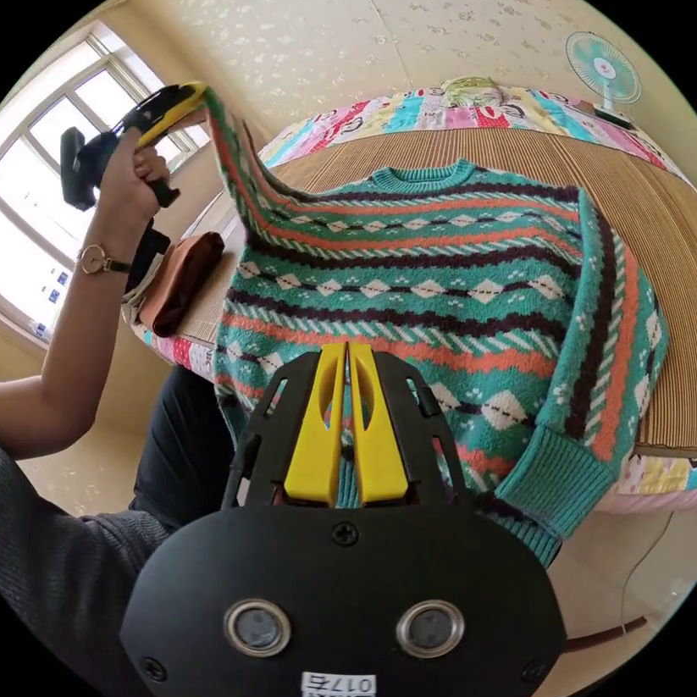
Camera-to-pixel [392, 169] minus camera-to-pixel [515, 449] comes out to twenty-nine centimetres.
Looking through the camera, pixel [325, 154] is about seventy-six centimetres away.
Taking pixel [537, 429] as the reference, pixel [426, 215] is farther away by twenty centimetres.
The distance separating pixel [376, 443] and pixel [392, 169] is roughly sixty-two centimetres.
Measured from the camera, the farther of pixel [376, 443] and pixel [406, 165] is pixel [406, 165].
